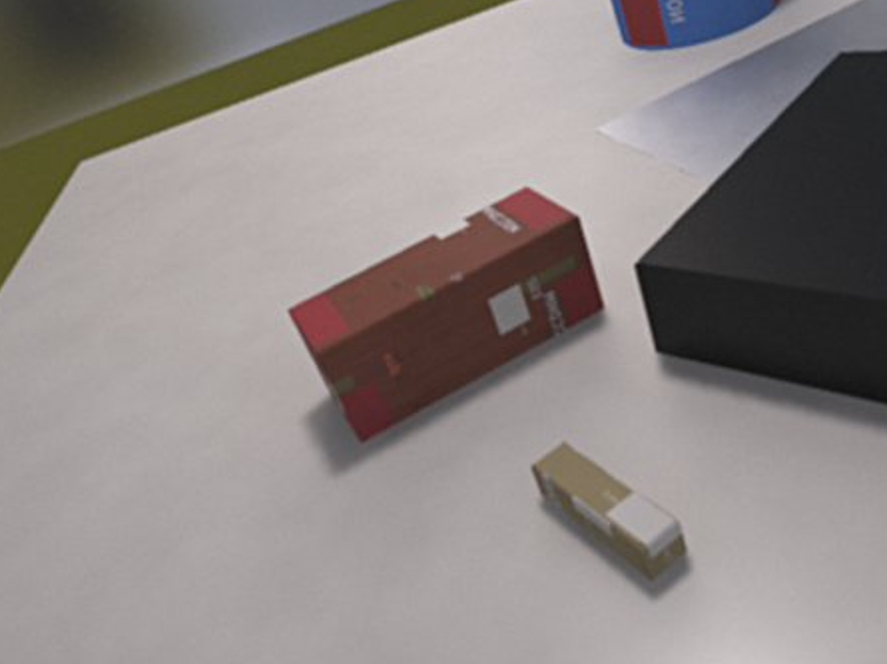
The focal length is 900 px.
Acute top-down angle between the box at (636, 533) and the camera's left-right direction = 58°
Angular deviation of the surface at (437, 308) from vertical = 0°
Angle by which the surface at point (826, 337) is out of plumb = 0°
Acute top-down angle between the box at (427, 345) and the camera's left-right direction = 24°
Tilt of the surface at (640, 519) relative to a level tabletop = 0°
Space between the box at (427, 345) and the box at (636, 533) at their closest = 0.08 meters
